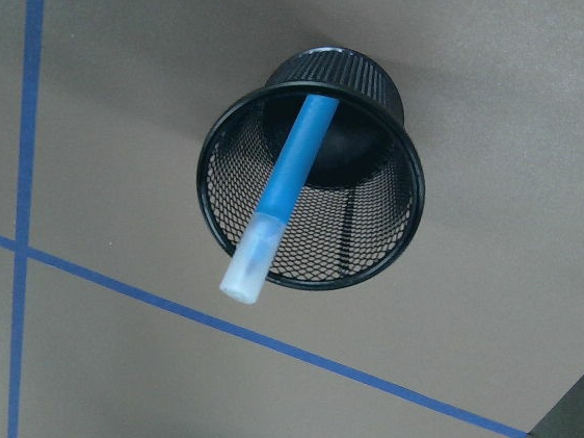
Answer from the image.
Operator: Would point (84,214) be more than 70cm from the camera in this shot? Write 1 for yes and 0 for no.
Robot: 0
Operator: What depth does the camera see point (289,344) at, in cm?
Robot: 36.2cm.
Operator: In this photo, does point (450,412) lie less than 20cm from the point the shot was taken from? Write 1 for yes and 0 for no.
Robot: 0
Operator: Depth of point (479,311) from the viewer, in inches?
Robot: 12.6in.
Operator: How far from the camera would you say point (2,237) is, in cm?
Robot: 35.6cm.
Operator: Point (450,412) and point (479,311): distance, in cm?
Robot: 9.8cm.
